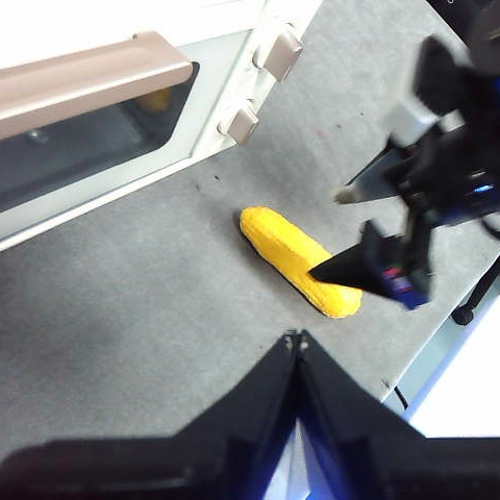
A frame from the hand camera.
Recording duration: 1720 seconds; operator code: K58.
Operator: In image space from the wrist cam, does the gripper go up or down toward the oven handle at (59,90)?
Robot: Up.
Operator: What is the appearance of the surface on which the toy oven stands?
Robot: The toy oven stands on a plain grey surface.
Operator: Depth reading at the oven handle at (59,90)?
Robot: 0.185 m.
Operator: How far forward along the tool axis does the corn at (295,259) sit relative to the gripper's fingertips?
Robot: 0.277 m.
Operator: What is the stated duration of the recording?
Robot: The stated duration of the recording is 1720 seconds.
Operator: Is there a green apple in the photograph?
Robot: No, there is no green apple in the photograph.
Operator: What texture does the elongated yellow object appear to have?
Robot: The elongated yellow object appears to have a bumpy texture.
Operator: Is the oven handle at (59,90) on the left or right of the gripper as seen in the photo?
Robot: Left.
